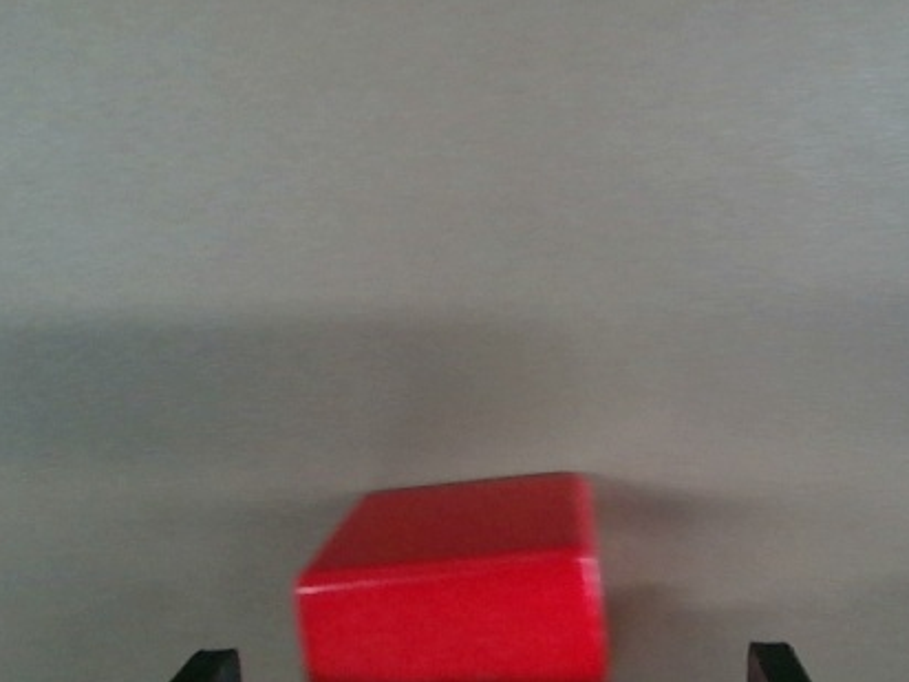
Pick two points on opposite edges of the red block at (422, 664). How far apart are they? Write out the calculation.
Real span ≈ 5.0 cm
Edge pixels: (306, 677), (605, 646)
Span in the image = sqrt((605 - 306)^2 + (677 - 646)^2) = 301 px
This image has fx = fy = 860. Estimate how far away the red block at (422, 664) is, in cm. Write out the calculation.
Depth = focal length * real span / span in the image = 860 * 5.0 / 301 = 14.3 cm
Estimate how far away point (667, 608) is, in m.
0.186
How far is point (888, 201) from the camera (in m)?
0.176
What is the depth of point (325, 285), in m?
0.179
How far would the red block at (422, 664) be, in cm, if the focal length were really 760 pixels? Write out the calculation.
Depth = focal length * real span / span in the image = 760 * 5.0 / 301 = 12.6 cm
